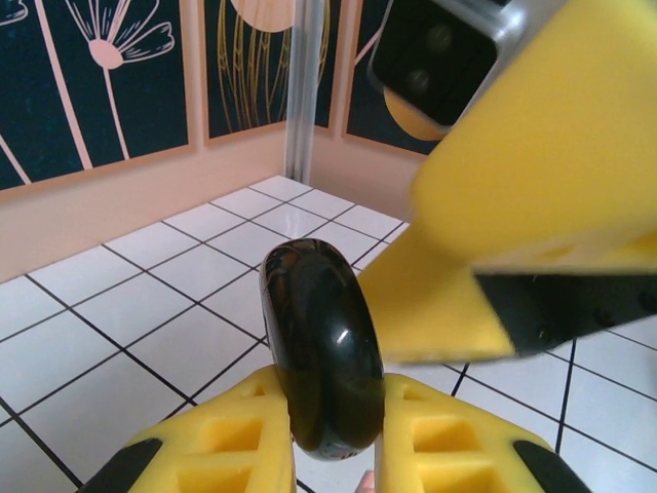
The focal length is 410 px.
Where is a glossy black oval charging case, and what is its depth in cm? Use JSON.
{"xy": [323, 349], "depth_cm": 7.0}
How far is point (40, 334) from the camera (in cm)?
42.2
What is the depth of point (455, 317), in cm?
13.1
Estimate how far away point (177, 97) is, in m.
0.595
